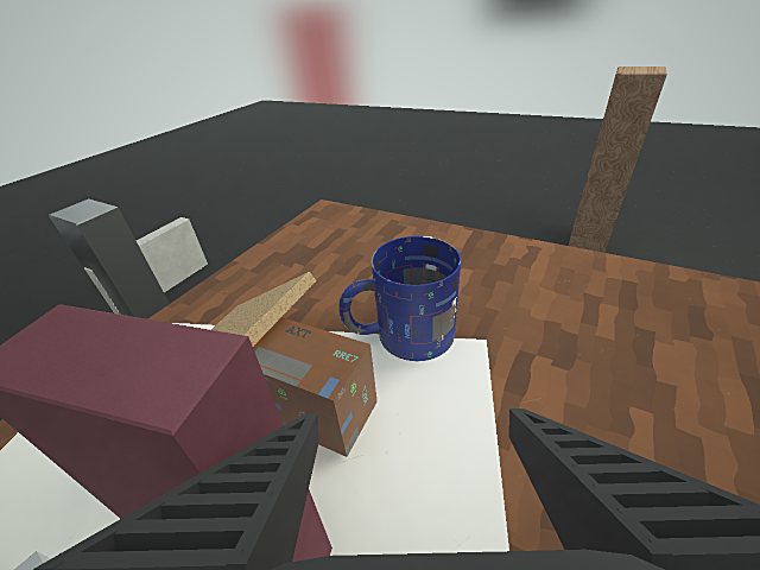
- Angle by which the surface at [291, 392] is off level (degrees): 90
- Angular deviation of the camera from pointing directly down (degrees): 53
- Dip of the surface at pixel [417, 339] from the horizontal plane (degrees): 89
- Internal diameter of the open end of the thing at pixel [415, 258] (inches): 2.8
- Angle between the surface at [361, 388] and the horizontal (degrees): 90
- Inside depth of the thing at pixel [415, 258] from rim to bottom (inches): 3.2
